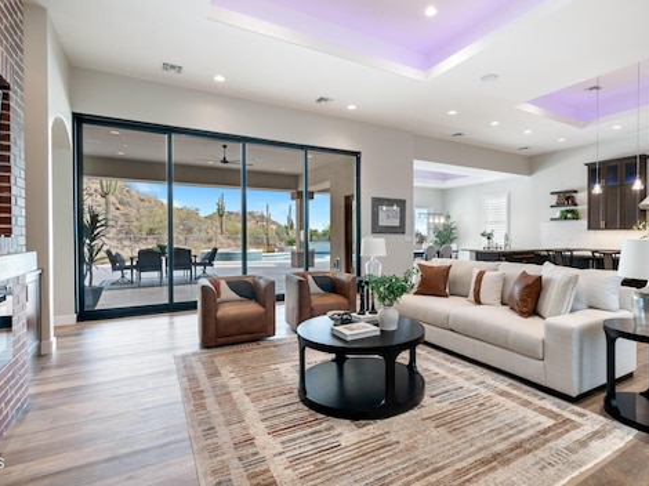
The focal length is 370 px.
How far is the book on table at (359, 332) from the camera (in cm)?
274.0
